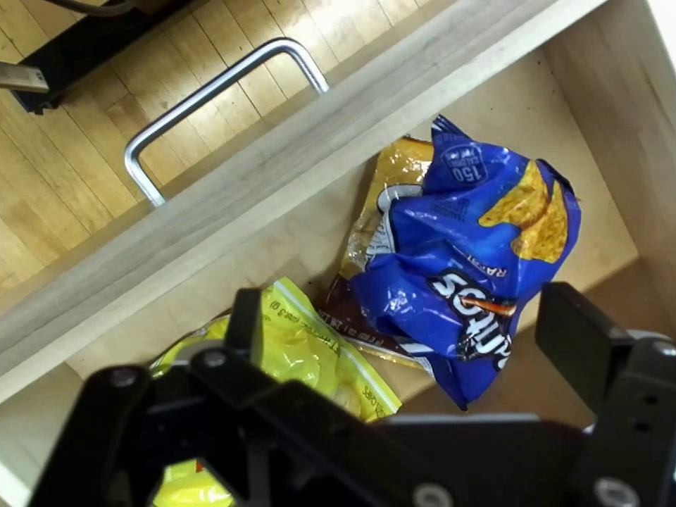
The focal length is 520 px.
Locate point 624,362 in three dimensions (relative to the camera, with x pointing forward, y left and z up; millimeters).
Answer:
(123, -65, -25)

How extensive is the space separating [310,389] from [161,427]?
0.04 meters

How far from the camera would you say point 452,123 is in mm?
272

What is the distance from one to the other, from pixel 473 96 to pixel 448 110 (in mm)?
15

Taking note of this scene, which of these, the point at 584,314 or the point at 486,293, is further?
the point at 486,293

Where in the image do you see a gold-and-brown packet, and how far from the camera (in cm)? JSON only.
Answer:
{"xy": [401, 163], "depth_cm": 28.8}

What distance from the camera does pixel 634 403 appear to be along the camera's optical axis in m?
0.10

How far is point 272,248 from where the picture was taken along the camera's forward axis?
1.021ft

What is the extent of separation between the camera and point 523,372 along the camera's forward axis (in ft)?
1.16

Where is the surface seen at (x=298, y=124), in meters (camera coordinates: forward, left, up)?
(0.196, 0.015, 0.049)

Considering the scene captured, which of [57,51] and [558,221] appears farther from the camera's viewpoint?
[57,51]

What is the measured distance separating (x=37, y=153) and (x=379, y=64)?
0.93 meters

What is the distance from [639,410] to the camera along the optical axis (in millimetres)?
95

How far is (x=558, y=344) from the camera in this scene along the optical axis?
0.506 ft

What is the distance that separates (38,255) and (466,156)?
0.98 m

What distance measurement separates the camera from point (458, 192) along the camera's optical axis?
235 millimetres

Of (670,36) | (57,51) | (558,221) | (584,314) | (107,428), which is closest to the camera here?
(107,428)

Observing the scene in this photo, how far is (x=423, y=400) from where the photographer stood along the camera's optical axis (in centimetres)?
35.2
